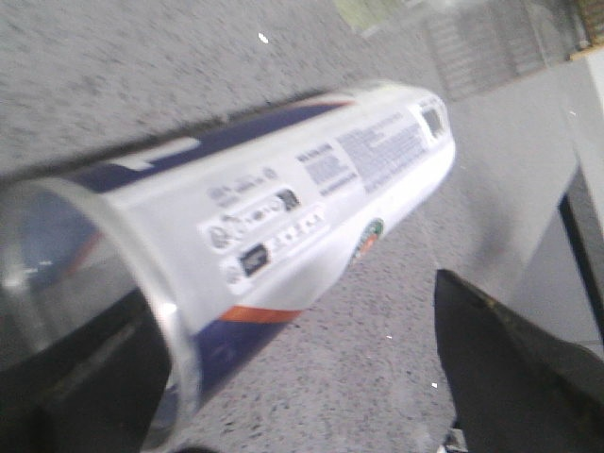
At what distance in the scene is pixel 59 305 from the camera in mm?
145

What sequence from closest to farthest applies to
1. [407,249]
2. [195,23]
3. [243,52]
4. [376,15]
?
1. [195,23]
2. [243,52]
3. [407,249]
4. [376,15]

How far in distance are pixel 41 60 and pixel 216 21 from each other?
8.9cm

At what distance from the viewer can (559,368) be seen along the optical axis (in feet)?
0.238

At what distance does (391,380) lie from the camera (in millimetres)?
272

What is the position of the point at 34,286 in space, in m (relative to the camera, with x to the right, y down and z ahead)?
(-0.080, 0.023, 0.140)

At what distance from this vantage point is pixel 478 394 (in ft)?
0.314

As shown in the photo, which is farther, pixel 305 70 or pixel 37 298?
pixel 305 70

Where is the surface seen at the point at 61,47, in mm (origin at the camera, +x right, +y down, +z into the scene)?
(-83, -55, 161)

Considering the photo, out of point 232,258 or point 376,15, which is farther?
point 376,15

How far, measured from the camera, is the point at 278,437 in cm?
20.1

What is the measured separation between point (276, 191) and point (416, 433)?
0.211m

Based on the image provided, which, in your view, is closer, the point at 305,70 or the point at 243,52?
the point at 243,52

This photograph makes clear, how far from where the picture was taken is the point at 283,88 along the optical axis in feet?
0.818

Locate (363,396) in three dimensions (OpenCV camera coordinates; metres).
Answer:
(0.033, 0.101, 0.250)

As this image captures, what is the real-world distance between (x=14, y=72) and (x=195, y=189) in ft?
0.249

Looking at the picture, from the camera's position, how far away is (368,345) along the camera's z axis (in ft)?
0.861

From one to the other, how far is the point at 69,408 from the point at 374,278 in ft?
0.742

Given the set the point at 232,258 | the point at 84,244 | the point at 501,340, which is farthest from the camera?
the point at 84,244

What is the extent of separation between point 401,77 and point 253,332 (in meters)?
0.284

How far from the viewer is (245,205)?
0.132m

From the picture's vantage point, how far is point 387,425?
0.261 m
